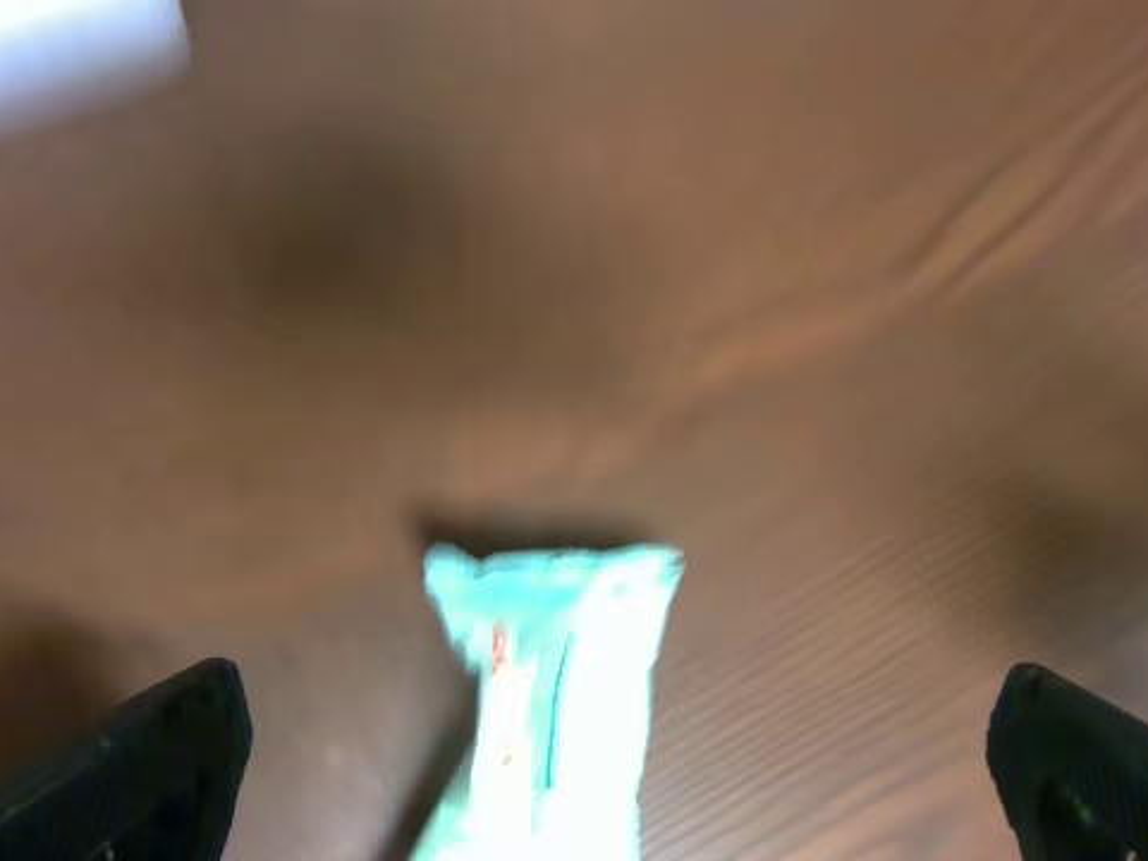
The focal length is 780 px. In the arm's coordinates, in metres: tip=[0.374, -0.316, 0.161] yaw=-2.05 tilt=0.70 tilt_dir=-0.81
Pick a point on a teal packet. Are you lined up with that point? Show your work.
Teal packet: at (551, 613)
Going straight down, the gripper lands at: (483, 635)
Error right in the picture ≈ 0.020 m
Error up in the picture ≈ 0.007 m
Picture right, in the arm's axes = (cos(yaw), sin(yaw)) = (cos(-2.05), sin(-2.05)) = (-0.461, -0.887)
Picture up, in the arm's axes = (-sin(yaw), cos(yaw)) = (0.887, -0.461)
Move = error right × picture right + error up × picture up = 0.020 × (-0.461, -0.887) + 0.007 × (0.887, -0.461) = (-0.003, -0.021) m
New position = tip + move = (0.374, -0.316) + (-0.003, -0.021) = (0.371, -0.337) m
Distance to move = √((-0.003)² + (-0.021)²) = 0.021 m
Lined up (within 0.02 m)? 0.021 ≥ 0.02, so no
